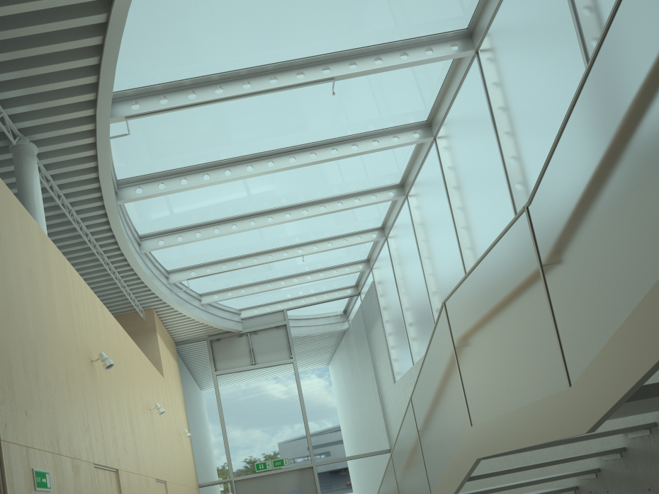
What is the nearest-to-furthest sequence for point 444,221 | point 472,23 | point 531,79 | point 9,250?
point 9,250
point 531,79
point 472,23
point 444,221

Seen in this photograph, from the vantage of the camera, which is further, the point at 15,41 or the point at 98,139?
the point at 98,139

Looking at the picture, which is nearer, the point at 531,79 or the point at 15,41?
the point at 15,41

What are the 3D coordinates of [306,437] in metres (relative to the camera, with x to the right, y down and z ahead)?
(-0.55, 4.46, 13.94)

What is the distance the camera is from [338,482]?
13.6 meters

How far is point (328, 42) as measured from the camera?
7.26 metres

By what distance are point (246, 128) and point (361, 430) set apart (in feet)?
27.7

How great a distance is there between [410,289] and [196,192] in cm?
416

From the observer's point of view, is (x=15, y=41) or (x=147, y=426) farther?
(x=147, y=426)

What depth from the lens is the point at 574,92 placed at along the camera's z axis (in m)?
5.82

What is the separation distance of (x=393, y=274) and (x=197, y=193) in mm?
4454

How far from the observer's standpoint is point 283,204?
1041 centimetres

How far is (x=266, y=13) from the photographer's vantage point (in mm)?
6619

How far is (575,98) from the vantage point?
2932mm

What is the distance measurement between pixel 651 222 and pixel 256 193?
779 cm

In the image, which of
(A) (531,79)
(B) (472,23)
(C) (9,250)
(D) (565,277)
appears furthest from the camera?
(B) (472,23)

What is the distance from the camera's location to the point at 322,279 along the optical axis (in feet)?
45.3

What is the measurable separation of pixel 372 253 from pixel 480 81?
6330mm

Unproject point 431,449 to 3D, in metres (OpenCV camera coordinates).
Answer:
(0.98, 1.86, 5.46)

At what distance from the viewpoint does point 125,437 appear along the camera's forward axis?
6.80 meters

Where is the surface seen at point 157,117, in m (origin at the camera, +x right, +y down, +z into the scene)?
(-1.96, -1.40, 7.53)

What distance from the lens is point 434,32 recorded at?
7.61m

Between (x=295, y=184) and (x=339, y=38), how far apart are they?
2991 millimetres
